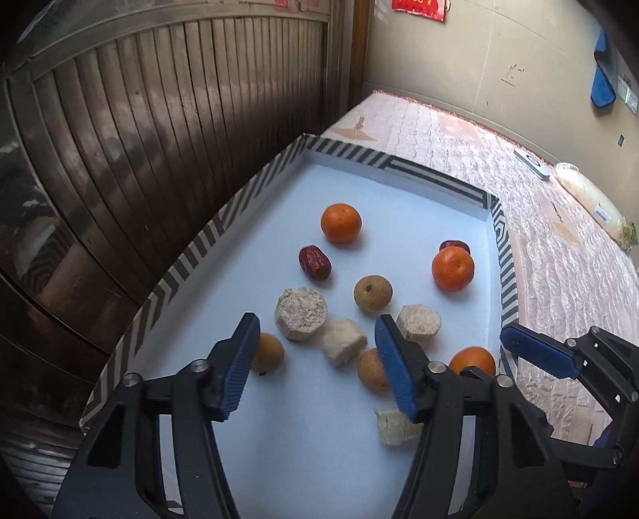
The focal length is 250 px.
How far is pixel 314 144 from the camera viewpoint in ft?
0.815

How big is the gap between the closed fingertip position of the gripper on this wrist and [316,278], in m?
0.044

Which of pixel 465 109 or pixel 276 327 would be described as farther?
pixel 465 109

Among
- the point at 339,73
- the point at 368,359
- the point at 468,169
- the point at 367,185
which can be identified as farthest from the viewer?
the point at 339,73

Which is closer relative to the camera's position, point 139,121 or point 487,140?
point 139,121

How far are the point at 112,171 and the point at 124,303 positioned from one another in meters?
0.143

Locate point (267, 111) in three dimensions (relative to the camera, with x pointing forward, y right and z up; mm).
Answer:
(371, -85, 262)

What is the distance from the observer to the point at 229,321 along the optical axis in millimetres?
156

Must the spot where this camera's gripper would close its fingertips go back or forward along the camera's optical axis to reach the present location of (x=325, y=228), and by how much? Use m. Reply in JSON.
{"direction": "forward", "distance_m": 0.055}

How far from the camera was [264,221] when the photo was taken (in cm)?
21.1

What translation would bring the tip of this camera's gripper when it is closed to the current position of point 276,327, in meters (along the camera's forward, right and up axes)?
(0.024, -0.025, -0.008)

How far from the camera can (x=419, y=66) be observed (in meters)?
0.537

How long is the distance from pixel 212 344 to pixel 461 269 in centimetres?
17.8

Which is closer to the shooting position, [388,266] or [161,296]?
[161,296]

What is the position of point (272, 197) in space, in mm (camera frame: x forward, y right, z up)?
(224, -41, 59)

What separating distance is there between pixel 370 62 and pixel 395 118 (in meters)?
0.417

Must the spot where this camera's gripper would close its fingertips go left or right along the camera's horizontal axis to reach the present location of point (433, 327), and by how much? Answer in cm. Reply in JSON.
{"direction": "right", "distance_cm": 7.2}

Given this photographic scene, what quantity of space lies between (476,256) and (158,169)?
0.338 m

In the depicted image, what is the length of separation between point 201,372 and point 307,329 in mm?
73

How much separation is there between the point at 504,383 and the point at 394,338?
51 millimetres

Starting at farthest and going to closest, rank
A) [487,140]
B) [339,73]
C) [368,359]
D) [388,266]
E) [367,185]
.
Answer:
1. [339,73]
2. [487,140]
3. [367,185]
4. [388,266]
5. [368,359]

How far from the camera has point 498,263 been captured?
172 millimetres

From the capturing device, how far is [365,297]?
5.88 inches

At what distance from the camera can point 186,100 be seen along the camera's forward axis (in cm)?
20.9

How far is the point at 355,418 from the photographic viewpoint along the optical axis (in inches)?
4.77

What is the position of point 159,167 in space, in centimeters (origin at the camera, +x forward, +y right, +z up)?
(21.8, -17.2, 10.2)

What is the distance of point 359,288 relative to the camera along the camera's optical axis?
6.04 inches
